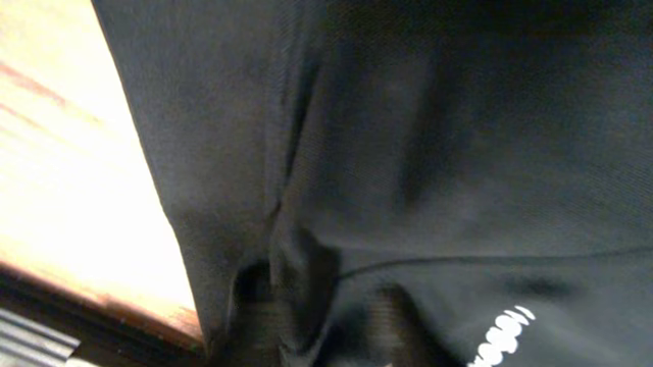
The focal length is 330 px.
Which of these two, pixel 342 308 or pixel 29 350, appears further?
pixel 29 350

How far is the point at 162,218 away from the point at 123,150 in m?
0.04

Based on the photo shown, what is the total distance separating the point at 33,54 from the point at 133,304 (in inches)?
5.65

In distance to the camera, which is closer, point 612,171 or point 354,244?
point 612,171

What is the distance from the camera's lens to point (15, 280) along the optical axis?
20.4cm

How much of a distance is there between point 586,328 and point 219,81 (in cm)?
17.4

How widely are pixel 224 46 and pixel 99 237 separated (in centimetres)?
13.0

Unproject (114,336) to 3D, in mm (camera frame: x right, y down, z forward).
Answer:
(-133, 95, 204)

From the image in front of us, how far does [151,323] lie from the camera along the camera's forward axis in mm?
208

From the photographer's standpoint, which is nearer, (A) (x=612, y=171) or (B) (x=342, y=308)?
(A) (x=612, y=171)

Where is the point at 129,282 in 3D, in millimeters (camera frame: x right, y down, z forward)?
(-116, 57, 191)

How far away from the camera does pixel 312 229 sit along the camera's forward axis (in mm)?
143

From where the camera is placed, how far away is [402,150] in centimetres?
12.0

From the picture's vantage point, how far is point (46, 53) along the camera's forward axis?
0.13 meters

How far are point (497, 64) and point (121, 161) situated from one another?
155 millimetres

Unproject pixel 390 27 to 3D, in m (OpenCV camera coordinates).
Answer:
(0.019, -0.049, 0.103)

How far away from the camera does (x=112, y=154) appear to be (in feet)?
0.48

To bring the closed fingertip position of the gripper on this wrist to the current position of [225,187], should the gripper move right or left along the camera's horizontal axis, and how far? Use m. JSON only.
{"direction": "left", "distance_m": 0.045}

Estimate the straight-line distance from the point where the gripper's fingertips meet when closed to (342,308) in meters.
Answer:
0.08

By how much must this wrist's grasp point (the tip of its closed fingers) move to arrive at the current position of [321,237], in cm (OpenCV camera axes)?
(-0.2, -1.1, 4.9)

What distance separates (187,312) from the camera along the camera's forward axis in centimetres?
19.7

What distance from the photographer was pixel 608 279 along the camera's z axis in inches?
4.80

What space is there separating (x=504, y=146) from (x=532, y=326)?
82 mm

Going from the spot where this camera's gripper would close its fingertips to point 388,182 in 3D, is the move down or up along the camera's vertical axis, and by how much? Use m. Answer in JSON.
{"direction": "up", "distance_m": 0.034}

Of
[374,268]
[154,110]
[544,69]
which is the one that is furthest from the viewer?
[374,268]

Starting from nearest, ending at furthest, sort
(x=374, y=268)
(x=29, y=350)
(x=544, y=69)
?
(x=544, y=69) → (x=374, y=268) → (x=29, y=350)

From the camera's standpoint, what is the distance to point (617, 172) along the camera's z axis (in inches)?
4.27
